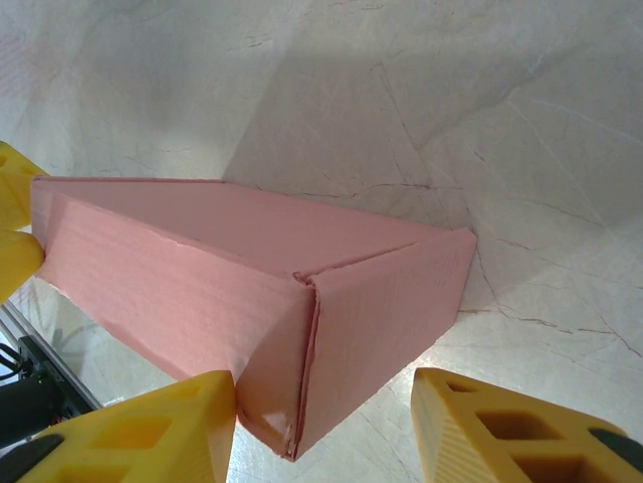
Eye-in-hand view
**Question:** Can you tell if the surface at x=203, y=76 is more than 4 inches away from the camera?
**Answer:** yes

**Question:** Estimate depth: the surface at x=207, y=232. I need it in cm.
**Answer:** Looks like 11.1 centimetres.

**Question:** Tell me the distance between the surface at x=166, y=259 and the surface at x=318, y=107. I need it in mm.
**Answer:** roughly 121 millimetres

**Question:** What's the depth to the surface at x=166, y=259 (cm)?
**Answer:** I'd estimate 10.5 centimetres.

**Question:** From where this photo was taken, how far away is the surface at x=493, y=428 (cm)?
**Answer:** I'd estimate 7.1 centimetres.

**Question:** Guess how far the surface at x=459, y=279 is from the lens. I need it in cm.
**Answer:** About 15.1 centimetres from the camera.

